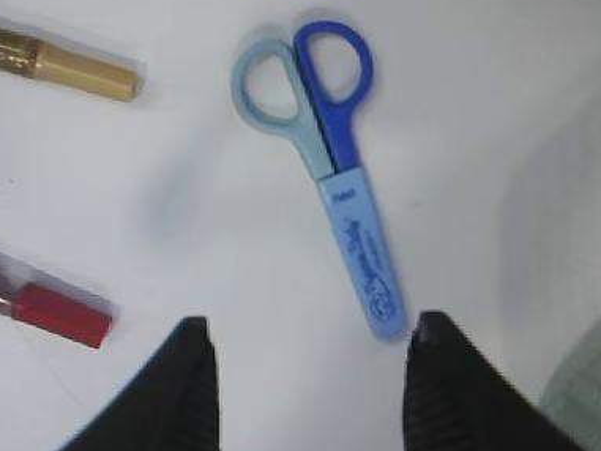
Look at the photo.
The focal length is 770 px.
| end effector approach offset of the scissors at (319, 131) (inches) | 7 |
